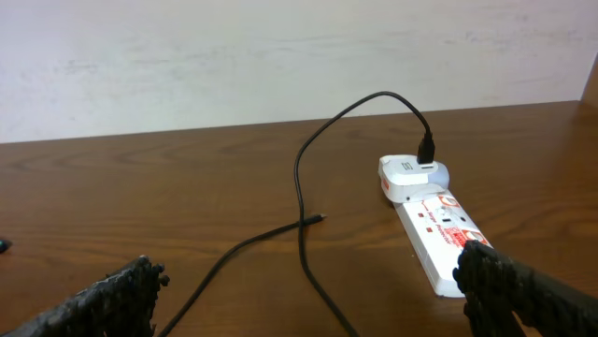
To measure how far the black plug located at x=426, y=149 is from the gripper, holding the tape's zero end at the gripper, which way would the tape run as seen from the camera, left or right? right
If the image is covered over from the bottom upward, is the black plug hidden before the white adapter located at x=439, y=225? no
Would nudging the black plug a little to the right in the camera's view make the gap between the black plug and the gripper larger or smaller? larger
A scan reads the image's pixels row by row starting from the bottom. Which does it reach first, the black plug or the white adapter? the white adapter
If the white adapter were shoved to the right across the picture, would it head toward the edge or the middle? the edge
